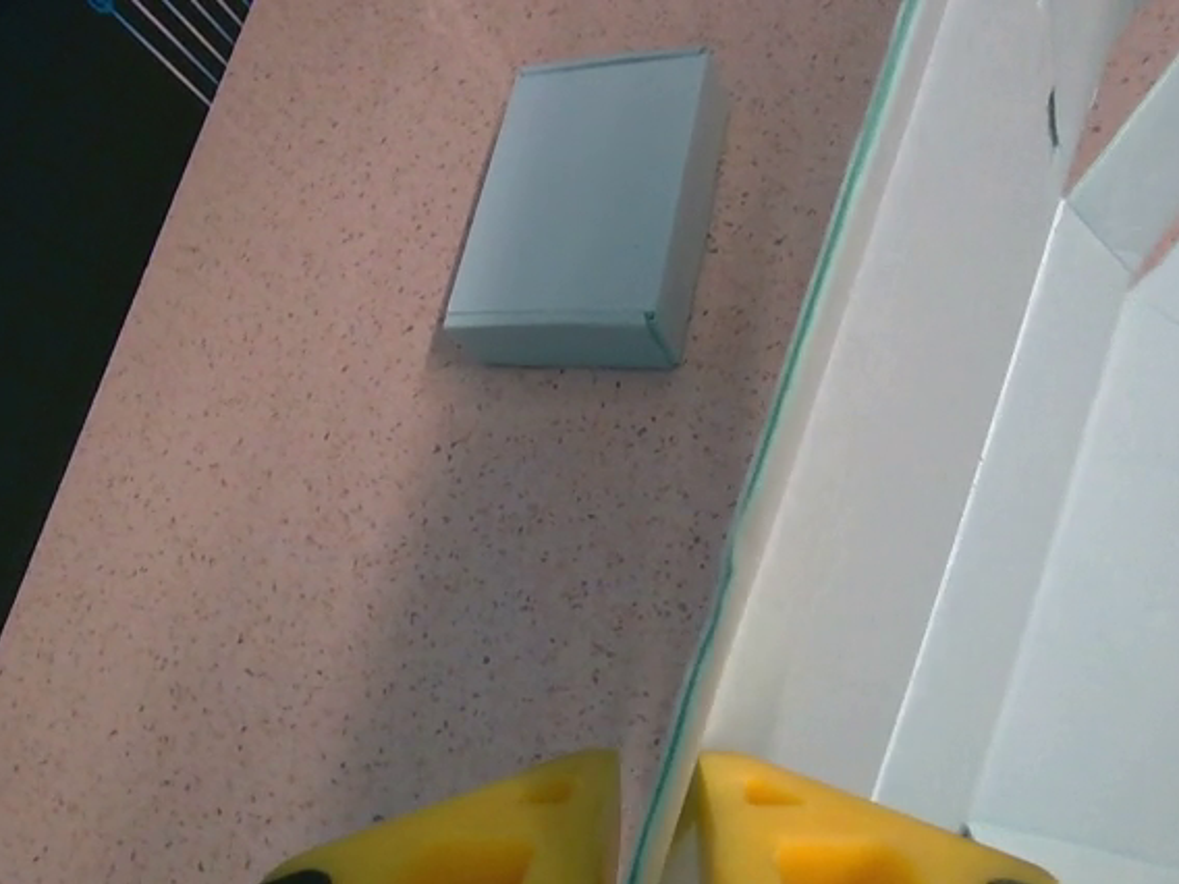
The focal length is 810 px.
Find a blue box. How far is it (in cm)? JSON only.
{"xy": [580, 260], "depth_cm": 36.0}
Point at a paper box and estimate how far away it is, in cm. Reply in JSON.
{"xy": [1013, 613], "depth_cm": 19.4}
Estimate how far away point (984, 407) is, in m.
0.173
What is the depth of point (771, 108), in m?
0.410
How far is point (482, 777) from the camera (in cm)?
33.4
